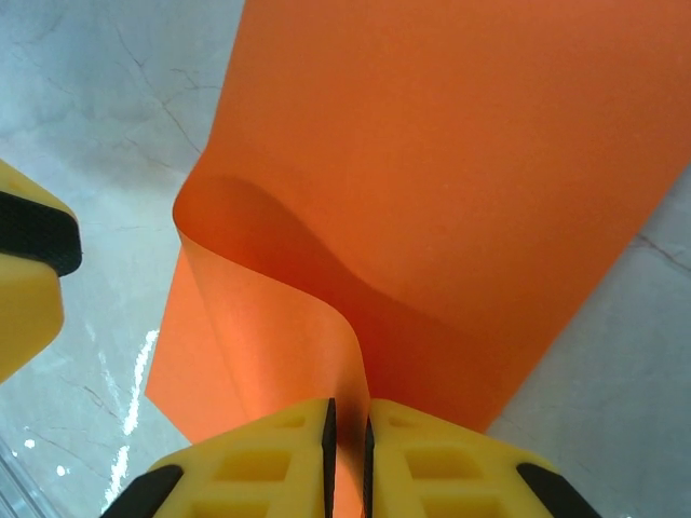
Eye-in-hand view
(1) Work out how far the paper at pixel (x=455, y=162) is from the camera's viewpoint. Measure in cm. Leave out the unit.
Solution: 8.2
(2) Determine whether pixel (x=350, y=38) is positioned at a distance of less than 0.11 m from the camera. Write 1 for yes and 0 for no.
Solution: 1
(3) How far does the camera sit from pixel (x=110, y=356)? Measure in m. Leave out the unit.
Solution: 0.161
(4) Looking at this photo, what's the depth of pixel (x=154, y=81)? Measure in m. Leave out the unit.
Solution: 0.121
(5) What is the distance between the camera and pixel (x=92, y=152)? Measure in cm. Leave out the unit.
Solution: 14.4
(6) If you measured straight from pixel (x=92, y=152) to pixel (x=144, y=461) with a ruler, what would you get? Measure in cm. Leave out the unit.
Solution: 11.6
